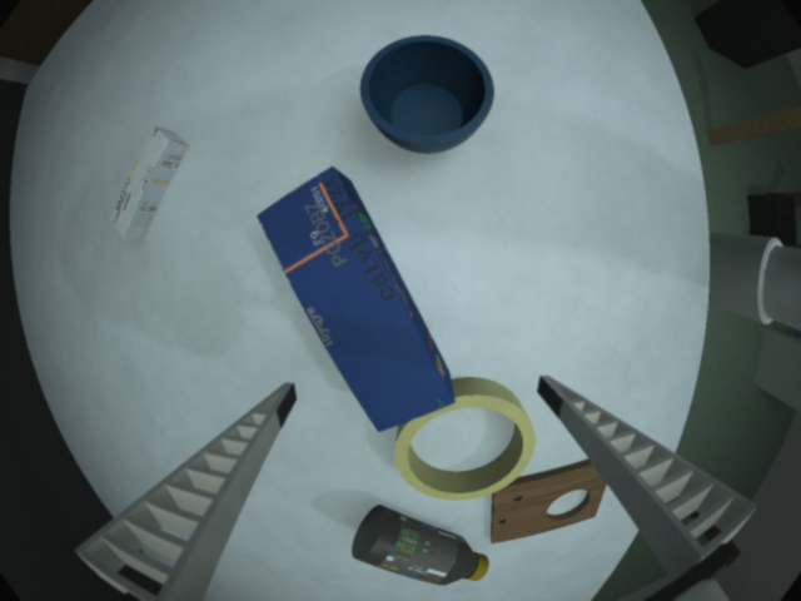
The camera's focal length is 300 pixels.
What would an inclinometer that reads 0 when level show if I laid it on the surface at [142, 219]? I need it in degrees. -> 90 deg
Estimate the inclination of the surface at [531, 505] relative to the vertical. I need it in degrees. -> 90 deg
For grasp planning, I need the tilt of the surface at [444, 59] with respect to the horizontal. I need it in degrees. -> 84 deg
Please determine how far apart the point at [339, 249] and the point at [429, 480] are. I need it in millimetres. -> 167 mm
